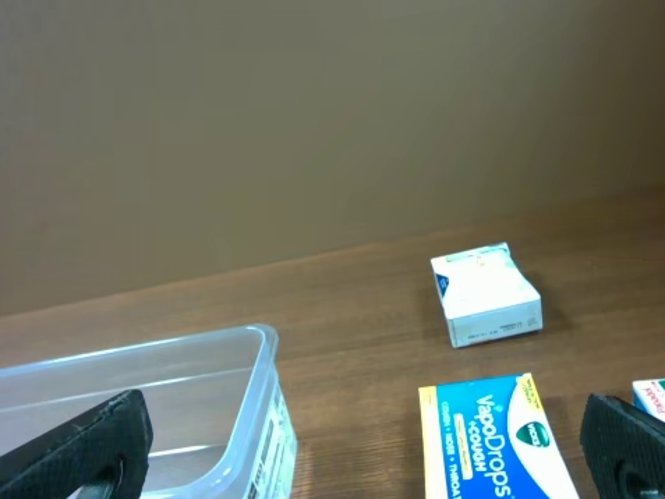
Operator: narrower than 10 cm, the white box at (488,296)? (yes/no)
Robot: yes
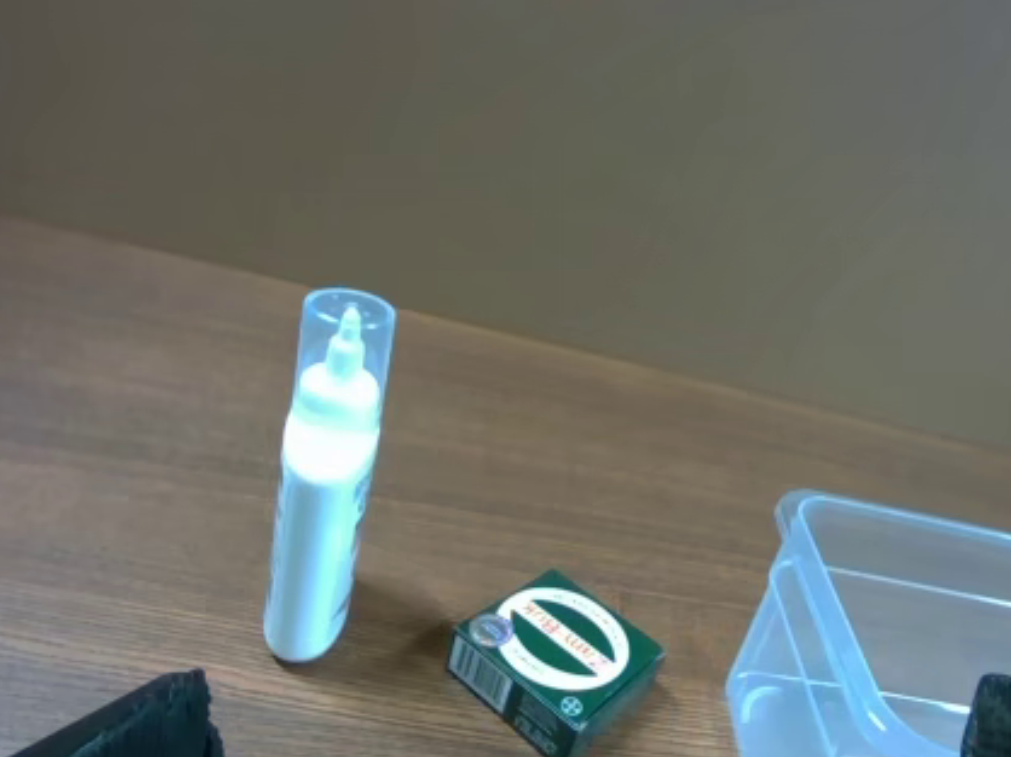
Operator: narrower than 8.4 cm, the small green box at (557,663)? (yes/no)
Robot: yes
